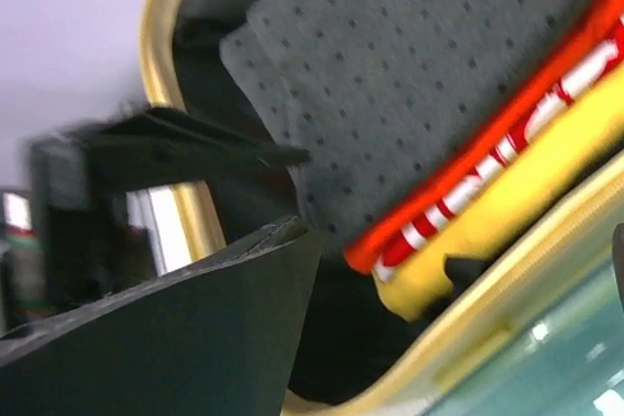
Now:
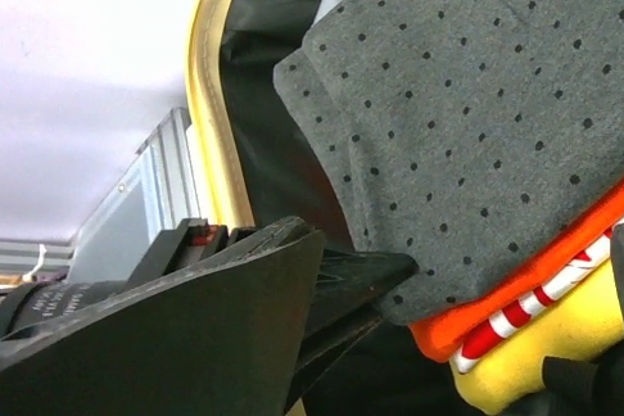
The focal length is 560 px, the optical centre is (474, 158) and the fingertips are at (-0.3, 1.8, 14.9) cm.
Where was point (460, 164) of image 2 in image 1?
[380, 107]
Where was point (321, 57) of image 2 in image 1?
[265, 29]
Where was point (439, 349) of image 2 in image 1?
[362, 261]
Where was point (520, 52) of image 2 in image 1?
[425, 15]
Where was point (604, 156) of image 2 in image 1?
[483, 89]
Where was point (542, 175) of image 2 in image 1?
[440, 107]
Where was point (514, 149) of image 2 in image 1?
[421, 91]
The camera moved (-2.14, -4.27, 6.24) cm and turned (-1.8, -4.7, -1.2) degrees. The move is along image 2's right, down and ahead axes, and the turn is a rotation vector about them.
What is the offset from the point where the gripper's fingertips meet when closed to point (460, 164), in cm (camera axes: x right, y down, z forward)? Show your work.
Same point in image 1: (380, 107)
Lens distortion: small
Without the rotation = (380, 107) rotated by (1.8, 4.7, 1.2) degrees = (428, 88)
Parallax in y = 88 - 164 = -76 px
Pixels from centre = 88 - 158 = -70 px
Depth = (focal length * move down - pixels from centre * move ahead) / parallax = (560 * (-4.27) - (-70) * 6.24) / (-76) = (-2391.2 - (-436.8)) / (-76) = -1954.4 / (-76) = 25.7 cm
Right of the camera = (x - centre x) * depth / focal length = (460 - 474) * 25.7 / 560 = -0.6 cm
Down from the camera = (y - centre y) * depth / focal length = (164 - 158) * 25.7 / 560 = 0.3 cm
From the fingertips = (right, down, depth) - fingertips = (-0.6, 0.3, 25.7) - (-0.3, 1.8, 14.9) = (-0.3, -1.5, 10.8) cm
Would closing now pinch that exact spot? no
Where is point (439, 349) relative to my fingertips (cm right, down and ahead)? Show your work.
Same point in image 1: (362, 261)
Lens distortion: small
Without the rotation = (362, 261) rotated by (1.8, 4.7, 1.2) degrees = (408, 240)
Parallax in y = 240 - 349 = -109 px
Pixels from centre = 240 - 158 = 82 px
Depth = (focal length * move down - pixels from centre * move ahead) / parallax = (560 * (-4.27) - 82 * 6.24) / (-109) = (-2391.2 - 511.68) / (-109) = -2902.88 / (-109) = 26.6 cm
Right of the camera = (x - centre x) * depth / focal length = (439 - 474) * 26.6 / 560 = -1.7 cm
Down from the camera = (y - centre y) * depth / focal length = (349 - 158) * 26.6 / 560 = 9.1 cm
From the fingertips = (right, down, depth) - fingertips = (-1.7, 9.1, 26.6) - (-0.3, 1.8, 14.9) = (-1.4, 7.3, 11.7) cm
Would closing now pinch that exact spot? no
